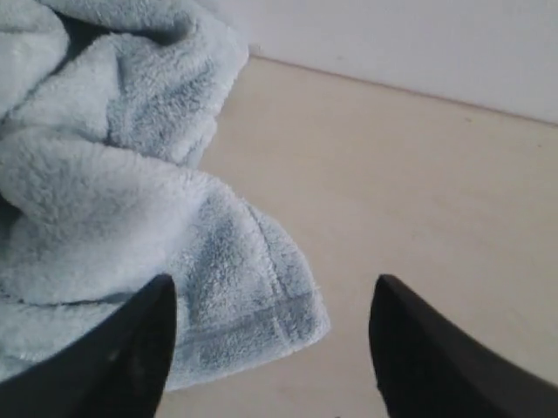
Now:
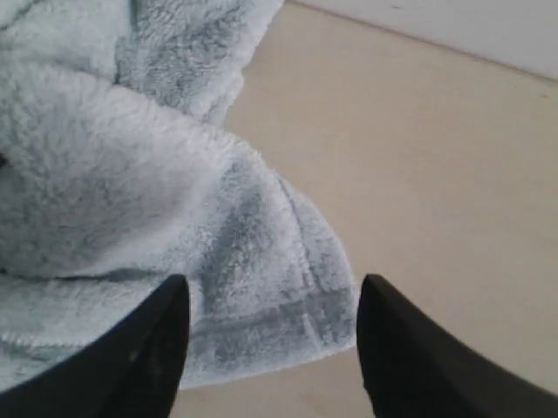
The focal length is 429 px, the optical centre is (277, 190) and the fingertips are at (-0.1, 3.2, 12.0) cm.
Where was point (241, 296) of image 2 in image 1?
[220, 307]
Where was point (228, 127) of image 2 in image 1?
[203, 167]
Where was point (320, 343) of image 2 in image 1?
[288, 341]
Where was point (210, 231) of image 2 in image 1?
[192, 254]
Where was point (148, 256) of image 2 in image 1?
[139, 280]
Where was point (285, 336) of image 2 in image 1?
[258, 338]
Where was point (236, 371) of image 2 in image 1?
[218, 371]
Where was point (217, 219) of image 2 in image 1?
[197, 244]
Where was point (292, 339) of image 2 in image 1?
[264, 339]
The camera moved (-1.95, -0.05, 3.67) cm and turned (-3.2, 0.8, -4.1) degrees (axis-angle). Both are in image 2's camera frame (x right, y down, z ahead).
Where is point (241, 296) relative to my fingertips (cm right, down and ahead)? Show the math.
In image 1: (220, 307)
Lens distortion: small
With the camera's turn undone = (220, 307) rotated by (3.2, -0.8, 4.1) degrees = (207, 277)
Shift in x = 207 − 241 = -34 px
Pixels from centre = 207 − 277 = -70 px
Depth = (focal length × move right − pixels from centre × move ahead) ÷ shift = (429 × (-1.95) − (-70) × 3.67) ÷ (-34) = (-836.55 − (-256.9)) ÷ (-34) = -579.65 ÷ (-34) = 17.0 cm
Right of the camera = (x − centre x) × depth ÷ focal length = (241 − 277) × 17.0 ÷ 429 = -1.4 cm
Down from the camera = (y − centre y) × depth ÷ focal length = (296 − 190) × 17.0 ÷ 429 = 4.2 cm
From the fingertips = (right, down, depth) − fingertips = (-1.4, 4.2, 17.0) − (-0.1, 3.2, 12.0) = (-1.3, 1.0, 5.0) cm
Between the fingers? no
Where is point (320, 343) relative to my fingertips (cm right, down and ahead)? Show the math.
In image 1: (288, 341)
Lens distortion: small
With the camera's turn undone = (288, 341) rotated by (3.2, -0.8, 4.1) degrees = (272, 315)
Shift in x = 272 − 320 = -48 px
Pixels from centre = 272 − 277 = -5 px
Depth = (focal length × move right − pixels from centre × move ahead) ÷ shift = (429 × (-1.95) − (-5) × 3.67) ÷ (-48) = (-836.55 − (-18.35)) ÷ (-48) = -818.2 ÷ (-48) = 17.0 cm
Right of the camera = (x − centre x) × depth ÷ focal length = (320 − 277) × 17.0 ÷ 429 = 1.7 cm
Down from the camera = (y − centre y) × depth ÷ focal length = (343 − 190) × 17.0 ÷ 429 = 6.1 cm
From the fingertips = (right, down, depth) − fingertips = (1.7, 6.1, 17.0) − (-0.1, 3.2, 12.0) = (1.8, 2.9, 5.0) cm
Between the fingers? no
